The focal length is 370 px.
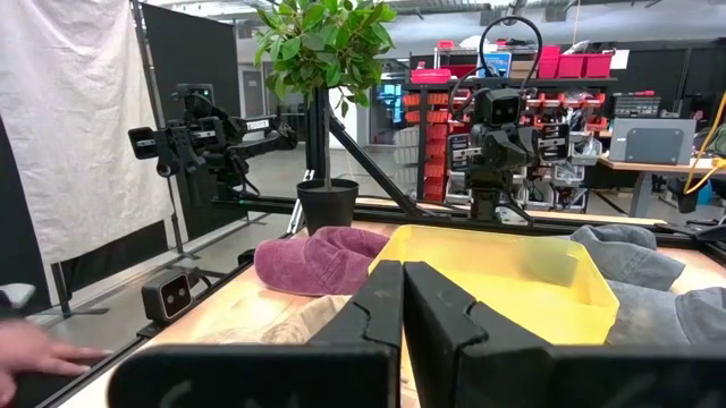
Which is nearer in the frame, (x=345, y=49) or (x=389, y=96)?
(x=345, y=49)

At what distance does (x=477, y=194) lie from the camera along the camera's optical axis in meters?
0.713

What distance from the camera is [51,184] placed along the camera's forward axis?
189.2 cm

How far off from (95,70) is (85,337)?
1458 millimetres

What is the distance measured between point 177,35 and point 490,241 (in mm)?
2704

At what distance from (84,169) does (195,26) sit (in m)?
1.270

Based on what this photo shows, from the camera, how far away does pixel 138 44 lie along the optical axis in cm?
226.6

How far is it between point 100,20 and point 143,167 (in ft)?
2.856

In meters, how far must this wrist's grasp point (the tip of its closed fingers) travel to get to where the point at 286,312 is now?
0.366

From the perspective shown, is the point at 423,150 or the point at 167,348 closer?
the point at 167,348

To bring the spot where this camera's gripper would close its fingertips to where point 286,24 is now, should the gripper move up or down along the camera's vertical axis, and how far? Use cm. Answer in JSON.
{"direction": "up", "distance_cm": 28.4}

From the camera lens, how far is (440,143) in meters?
2.369

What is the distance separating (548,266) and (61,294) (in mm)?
2465

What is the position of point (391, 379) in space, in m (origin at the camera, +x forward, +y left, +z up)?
(0.035, -0.003, -0.017)

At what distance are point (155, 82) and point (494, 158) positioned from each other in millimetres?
2452

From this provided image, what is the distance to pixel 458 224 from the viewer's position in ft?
2.320

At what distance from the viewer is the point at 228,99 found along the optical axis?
9.743ft

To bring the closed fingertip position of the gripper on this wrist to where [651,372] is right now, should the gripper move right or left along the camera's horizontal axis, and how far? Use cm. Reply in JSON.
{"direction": "right", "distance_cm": 1.7}

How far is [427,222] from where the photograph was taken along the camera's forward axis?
0.729 metres

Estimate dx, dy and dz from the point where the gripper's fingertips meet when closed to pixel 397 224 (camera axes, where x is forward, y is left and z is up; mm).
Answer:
(630, -56, -20)

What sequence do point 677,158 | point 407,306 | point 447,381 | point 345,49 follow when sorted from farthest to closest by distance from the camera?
point 677,158, point 345,49, point 407,306, point 447,381

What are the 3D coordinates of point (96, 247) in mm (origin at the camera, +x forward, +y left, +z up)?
(2167, 1610, -251)

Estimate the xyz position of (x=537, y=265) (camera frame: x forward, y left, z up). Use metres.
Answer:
(0.501, -0.238, -0.083)

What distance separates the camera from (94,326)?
1929mm

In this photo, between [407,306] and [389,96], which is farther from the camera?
[389,96]

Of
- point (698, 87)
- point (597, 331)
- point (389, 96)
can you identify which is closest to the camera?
point (597, 331)

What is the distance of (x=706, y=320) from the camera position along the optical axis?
13.41 inches
